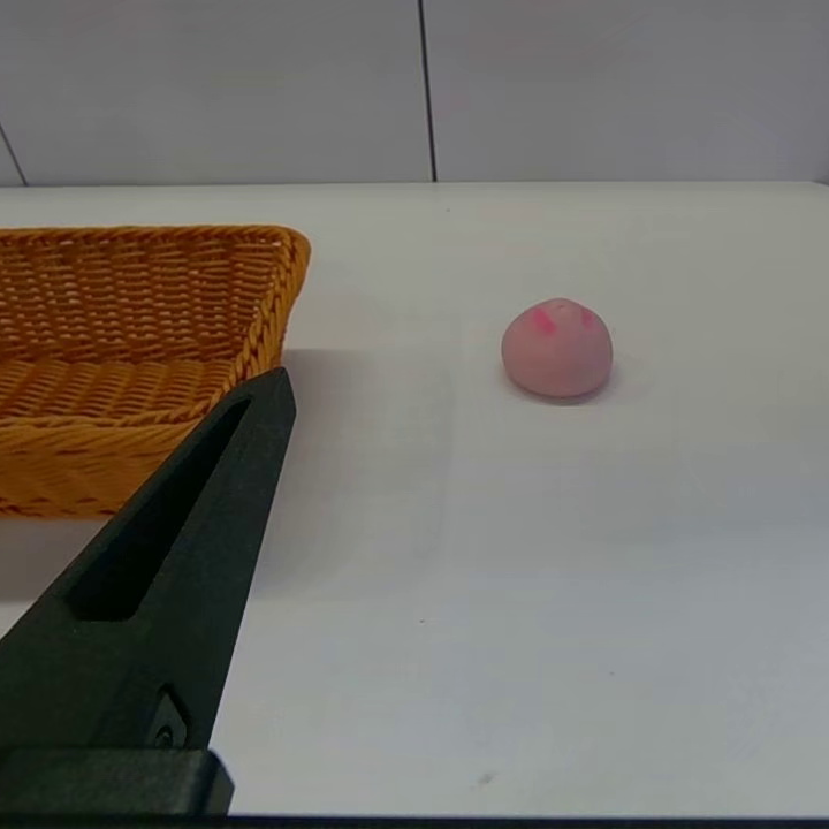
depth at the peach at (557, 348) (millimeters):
399
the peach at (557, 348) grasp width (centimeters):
6.2
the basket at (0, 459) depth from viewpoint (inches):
12.0
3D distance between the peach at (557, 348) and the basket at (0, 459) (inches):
10.2
